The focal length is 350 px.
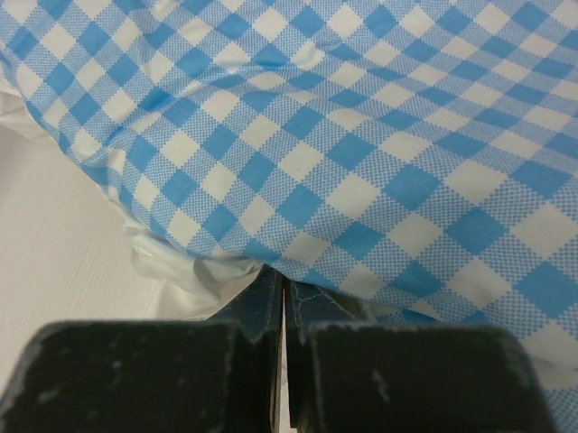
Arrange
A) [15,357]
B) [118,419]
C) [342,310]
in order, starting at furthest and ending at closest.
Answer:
[15,357] → [342,310] → [118,419]

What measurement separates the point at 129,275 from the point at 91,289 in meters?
0.030

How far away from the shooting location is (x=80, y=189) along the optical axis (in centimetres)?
27.2

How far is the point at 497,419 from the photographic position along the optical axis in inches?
1.13

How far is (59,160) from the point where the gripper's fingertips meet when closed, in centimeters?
23.2

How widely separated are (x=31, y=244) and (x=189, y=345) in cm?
30.2

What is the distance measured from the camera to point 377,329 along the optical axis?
0.034m

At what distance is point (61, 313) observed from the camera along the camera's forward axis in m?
0.256

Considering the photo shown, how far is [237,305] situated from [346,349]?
0.060 meters

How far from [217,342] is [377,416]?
0.015m

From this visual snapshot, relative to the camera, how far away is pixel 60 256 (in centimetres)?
26.4

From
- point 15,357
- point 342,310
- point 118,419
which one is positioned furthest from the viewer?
point 15,357

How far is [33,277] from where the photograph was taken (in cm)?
26.3

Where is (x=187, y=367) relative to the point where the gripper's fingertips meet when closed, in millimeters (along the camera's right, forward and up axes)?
(-7, -118, 3)

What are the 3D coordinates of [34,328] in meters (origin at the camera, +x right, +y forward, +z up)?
(-0.186, 0.256, -0.082)

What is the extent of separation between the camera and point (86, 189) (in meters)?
0.272

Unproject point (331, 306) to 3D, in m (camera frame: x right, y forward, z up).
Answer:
(0.011, 0.088, -0.022)

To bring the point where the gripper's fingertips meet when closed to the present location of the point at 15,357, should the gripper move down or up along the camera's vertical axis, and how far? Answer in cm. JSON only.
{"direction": "down", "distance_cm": 8.5}

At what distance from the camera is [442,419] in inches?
1.13

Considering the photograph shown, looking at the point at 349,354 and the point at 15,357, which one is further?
the point at 15,357

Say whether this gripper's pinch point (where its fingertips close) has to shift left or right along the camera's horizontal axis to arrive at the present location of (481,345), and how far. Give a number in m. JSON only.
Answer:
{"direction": "right", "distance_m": 0.020}

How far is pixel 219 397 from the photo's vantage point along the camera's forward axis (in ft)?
0.103

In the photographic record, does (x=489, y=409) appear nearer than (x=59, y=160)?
Yes

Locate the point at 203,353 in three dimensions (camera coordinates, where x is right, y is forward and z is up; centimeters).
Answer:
(-0.8, 3.2, -1.2)

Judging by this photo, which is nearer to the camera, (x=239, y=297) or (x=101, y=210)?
(x=239, y=297)

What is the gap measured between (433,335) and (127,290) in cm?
26.2

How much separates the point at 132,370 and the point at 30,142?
1.079ft
